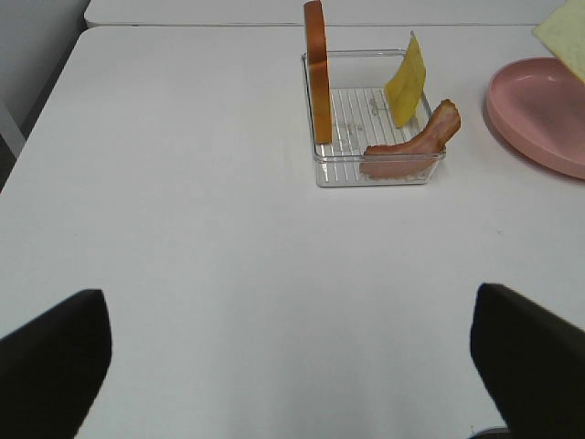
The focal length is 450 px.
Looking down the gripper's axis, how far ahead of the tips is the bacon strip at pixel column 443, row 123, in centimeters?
Roughly 34.4 centimeters.
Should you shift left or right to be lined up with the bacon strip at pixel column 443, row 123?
My answer: right.
